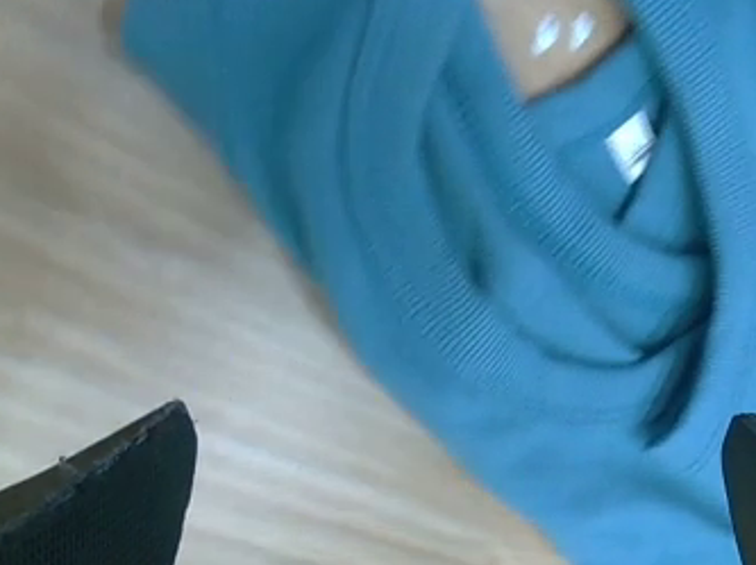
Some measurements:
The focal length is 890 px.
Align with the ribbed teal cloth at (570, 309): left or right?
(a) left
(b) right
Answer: b
